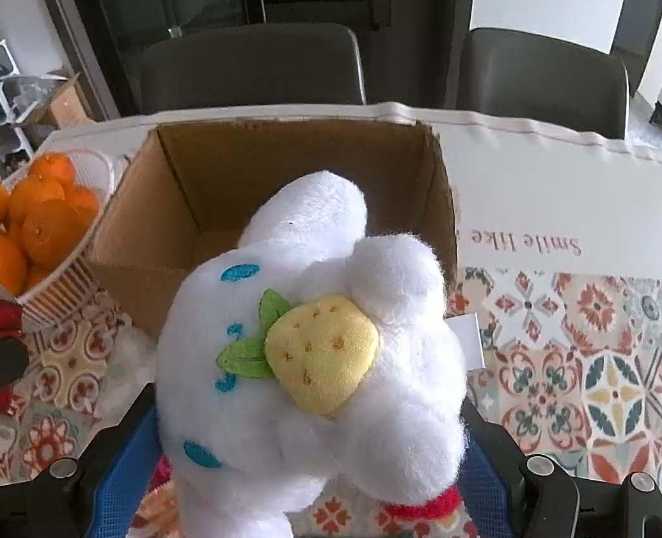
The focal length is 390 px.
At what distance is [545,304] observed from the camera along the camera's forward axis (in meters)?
0.364

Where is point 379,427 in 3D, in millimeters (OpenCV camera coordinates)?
(10, 31, 72)

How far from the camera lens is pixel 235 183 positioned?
0.348 meters

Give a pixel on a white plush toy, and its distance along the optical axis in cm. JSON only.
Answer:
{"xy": [313, 371], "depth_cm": 8.0}

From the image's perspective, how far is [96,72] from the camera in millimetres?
1346

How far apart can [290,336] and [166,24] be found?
1.650m

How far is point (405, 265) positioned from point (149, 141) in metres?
0.287

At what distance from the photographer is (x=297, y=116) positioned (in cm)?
55.7

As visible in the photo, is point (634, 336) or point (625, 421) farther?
point (634, 336)

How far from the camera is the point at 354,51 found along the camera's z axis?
20.68 inches

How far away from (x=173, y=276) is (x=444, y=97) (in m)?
1.441

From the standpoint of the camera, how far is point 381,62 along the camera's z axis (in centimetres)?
150.5

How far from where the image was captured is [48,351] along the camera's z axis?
343 mm

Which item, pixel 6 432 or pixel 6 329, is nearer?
pixel 6 329

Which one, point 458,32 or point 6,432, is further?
point 458,32

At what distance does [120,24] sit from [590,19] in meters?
1.810

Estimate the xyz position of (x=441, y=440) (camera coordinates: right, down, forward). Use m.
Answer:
(0.022, 0.032, 0.068)

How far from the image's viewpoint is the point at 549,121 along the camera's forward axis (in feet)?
1.944
